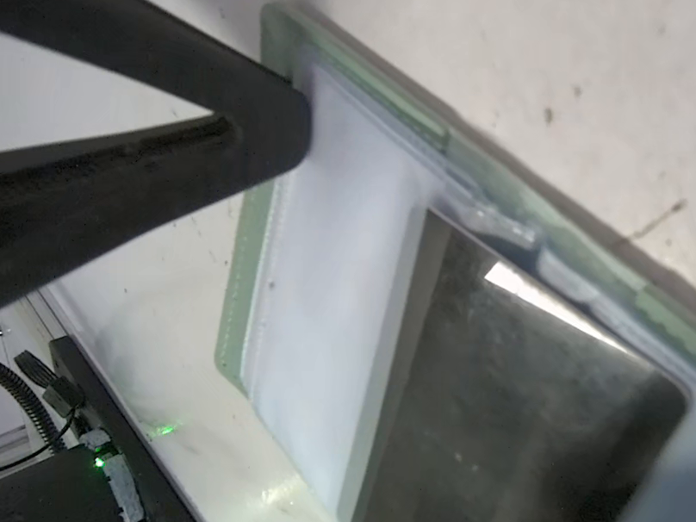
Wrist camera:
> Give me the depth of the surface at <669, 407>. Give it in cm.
7.6 centimeters
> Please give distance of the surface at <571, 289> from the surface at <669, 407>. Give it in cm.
2.2 centimeters
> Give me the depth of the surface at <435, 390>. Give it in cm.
11.6 centimeters
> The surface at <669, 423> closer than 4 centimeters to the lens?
no
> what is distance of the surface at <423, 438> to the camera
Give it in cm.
12.3 centimeters
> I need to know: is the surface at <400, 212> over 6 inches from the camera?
no
